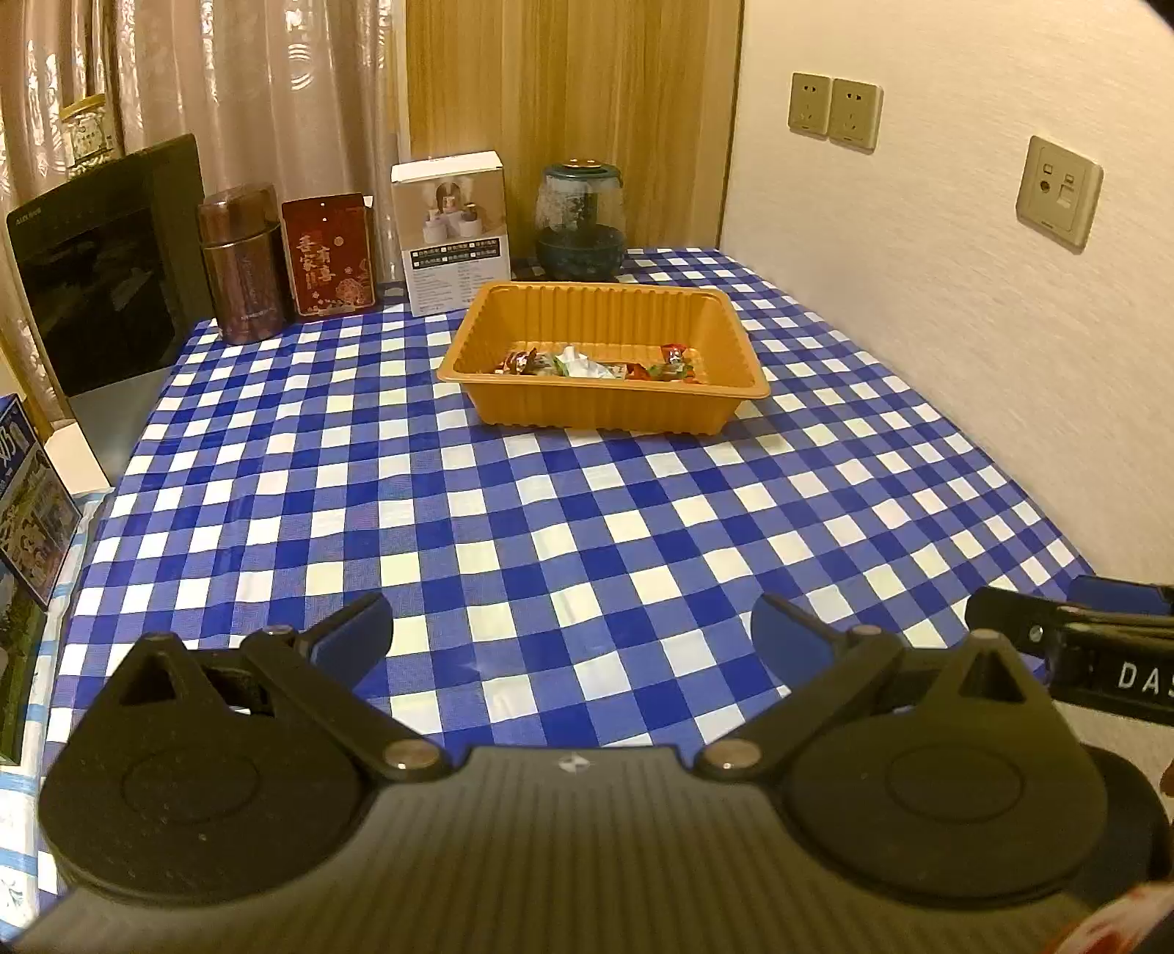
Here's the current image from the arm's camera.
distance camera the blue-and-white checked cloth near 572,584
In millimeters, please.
360 mm
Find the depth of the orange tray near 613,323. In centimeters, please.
59.8 cm
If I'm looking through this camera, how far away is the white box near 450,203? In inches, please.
23.1 in
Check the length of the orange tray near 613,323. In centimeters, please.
27.5 cm
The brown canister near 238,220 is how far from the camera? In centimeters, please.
53.1 cm
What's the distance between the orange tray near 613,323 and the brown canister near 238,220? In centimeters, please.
48.2 cm
